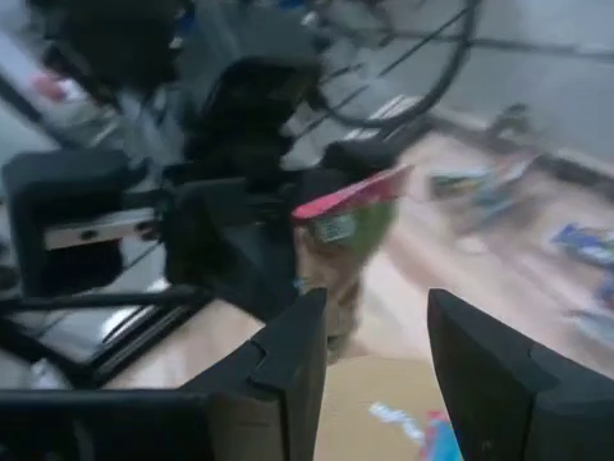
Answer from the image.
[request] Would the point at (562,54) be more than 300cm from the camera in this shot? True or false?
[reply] False
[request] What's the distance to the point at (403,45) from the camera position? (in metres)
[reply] 3.329m
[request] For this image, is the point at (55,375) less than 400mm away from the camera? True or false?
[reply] False
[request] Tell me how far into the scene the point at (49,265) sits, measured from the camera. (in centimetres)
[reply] 17.4cm
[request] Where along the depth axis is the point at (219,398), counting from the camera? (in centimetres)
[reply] 3.6cm
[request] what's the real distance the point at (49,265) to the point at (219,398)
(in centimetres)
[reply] 16.7cm
